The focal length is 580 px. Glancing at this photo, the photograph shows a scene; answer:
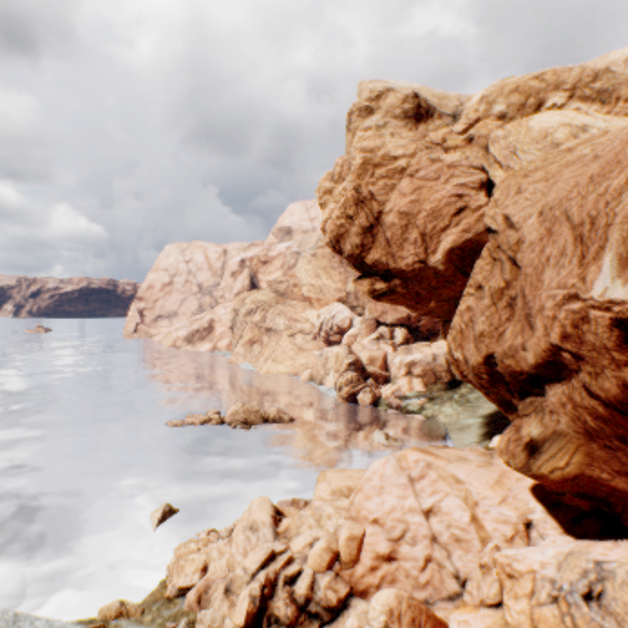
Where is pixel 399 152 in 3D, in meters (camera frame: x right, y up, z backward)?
(7.73, 15.49, -58.99)

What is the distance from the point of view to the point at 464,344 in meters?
29.7

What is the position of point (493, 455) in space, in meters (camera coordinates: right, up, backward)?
(9.08, -7.48, -32.18)

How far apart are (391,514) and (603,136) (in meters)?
20.1

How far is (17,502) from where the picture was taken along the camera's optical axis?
4599 centimetres

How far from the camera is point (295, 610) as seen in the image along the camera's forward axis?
2995 cm

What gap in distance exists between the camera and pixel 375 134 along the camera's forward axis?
65279 mm

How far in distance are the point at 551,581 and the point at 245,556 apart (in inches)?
630

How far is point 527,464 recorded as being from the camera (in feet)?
81.2

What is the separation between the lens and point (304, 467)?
6028cm

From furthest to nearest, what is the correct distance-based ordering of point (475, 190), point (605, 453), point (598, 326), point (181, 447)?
point (181, 447) > point (475, 190) > point (605, 453) > point (598, 326)

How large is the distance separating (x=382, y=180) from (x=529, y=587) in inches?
1639

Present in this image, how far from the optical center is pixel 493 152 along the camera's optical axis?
5735 centimetres

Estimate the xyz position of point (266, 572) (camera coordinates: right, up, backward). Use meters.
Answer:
(-2.62, -13.82, -30.38)

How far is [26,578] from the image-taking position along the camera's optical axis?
115 ft

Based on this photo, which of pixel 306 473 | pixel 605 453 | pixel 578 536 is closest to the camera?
pixel 605 453

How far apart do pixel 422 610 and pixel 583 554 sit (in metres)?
7.17

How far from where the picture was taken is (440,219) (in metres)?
54.9

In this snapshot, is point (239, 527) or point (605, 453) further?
point (239, 527)

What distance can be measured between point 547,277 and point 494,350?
16.5 ft

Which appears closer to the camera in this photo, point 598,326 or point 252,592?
point 598,326

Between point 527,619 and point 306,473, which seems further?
point 306,473

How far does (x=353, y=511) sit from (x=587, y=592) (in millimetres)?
11965
